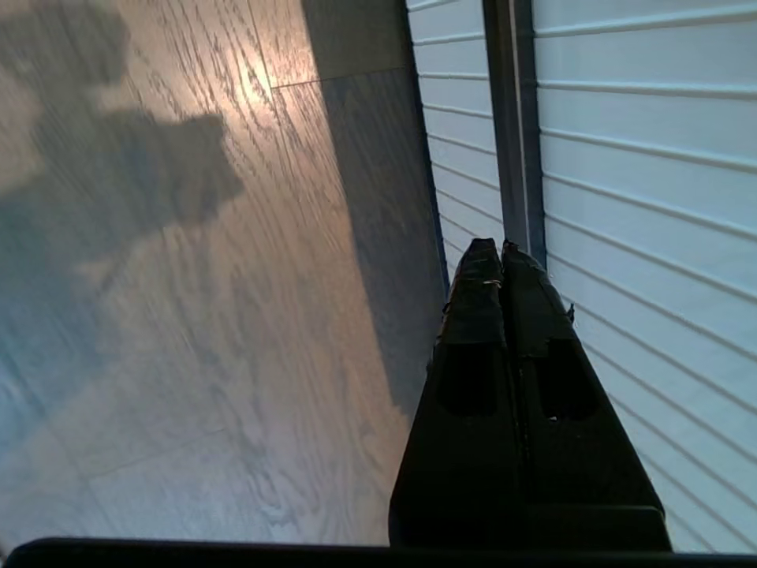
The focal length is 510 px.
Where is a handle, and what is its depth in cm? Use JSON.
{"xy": [513, 119], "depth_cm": 23.9}
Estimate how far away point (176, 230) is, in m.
0.436
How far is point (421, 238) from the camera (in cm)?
54.3
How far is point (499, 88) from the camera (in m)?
0.241
